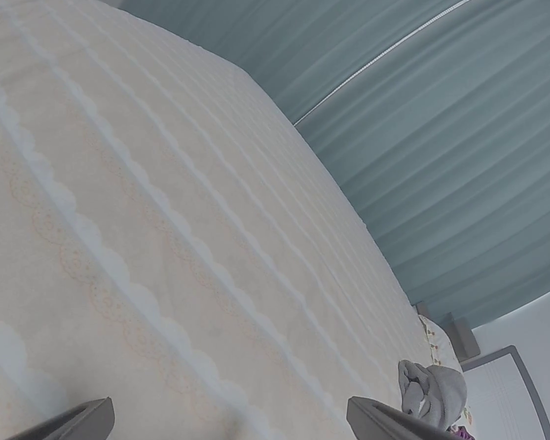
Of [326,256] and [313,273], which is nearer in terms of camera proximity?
[313,273]

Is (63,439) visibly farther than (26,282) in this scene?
No

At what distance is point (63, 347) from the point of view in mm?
83

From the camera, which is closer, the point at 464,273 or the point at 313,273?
the point at 313,273

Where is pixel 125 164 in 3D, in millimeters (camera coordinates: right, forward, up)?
(-121, 192, 52)

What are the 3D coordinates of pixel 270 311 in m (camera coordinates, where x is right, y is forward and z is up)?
(-0.003, 0.229, -0.085)

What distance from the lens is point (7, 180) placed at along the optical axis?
0.340ft

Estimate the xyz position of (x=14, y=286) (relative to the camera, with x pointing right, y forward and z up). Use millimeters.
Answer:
(-123, 80, -25)

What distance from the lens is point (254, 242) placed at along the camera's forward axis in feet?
0.915

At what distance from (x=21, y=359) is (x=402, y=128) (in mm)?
1553

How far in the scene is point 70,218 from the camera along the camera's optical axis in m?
0.126

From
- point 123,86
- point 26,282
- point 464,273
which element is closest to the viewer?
point 26,282

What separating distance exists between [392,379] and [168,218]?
0.483m

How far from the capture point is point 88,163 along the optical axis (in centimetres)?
16.2

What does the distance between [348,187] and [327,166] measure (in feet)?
0.533

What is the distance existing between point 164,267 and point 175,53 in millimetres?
579

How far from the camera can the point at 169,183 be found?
223 mm

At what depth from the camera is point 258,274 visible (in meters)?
0.248

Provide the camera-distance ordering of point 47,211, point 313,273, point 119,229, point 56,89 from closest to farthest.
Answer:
point 47,211 < point 119,229 < point 56,89 < point 313,273

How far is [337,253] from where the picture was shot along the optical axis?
51.8 centimetres

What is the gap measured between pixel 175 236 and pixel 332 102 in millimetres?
1389

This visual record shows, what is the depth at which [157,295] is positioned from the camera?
0.476ft

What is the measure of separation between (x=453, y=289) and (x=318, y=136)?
121.0 cm
